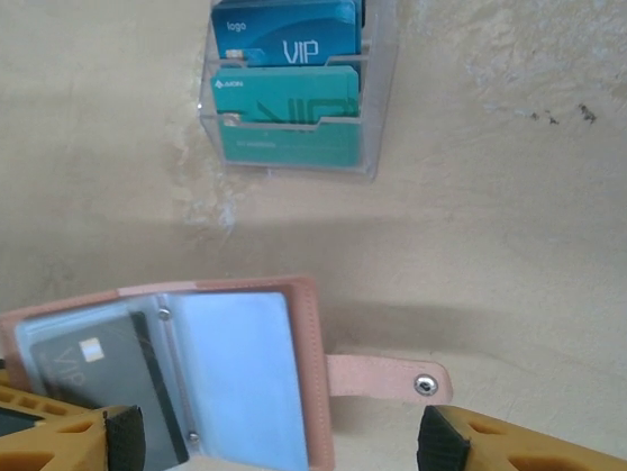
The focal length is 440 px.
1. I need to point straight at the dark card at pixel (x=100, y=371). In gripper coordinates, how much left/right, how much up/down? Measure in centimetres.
It's 8.8 cm left and 6.9 cm down in the gripper's frame.
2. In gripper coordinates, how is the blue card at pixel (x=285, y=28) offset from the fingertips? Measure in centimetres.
The fingertips will meet the blue card at pixel (x=285, y=28) after a gripper-frame move of 0.2 cm right, 8.1 cm up and 21.6 cm forward.
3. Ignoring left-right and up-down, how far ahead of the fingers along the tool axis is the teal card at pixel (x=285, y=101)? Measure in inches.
8.1 in along the approach axis.
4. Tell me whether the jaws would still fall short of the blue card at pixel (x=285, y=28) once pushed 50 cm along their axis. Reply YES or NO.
NO.
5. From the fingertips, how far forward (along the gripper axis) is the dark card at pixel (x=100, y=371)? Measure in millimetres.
99 mm or so.
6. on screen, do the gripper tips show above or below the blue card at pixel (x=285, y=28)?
The gripper tips appear below the blue card at pixel (x=285, y=28) in the shot.
